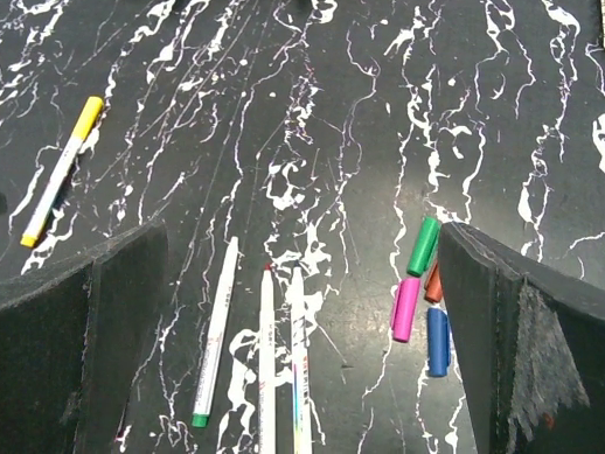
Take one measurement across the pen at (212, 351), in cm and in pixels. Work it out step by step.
Actual span: about 12.8 cm
Endpoints: (199, 426), (234, 237)
Span in pixels = sqrt((234 - 199)^2 + (426 - 237)^2) = 192 px
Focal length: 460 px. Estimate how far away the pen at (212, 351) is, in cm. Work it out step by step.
Depth = focal length * actual span / span in pixels = 460 * 12.8 / 192 = 30.7 cm
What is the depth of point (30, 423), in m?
0.077
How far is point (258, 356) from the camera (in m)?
0.315
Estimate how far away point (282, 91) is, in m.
0.407
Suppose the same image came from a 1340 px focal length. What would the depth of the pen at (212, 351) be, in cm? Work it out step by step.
Depth = focal length * actual span / span in pixels = 1340 * 12.8 / 192 = 89.3 cm
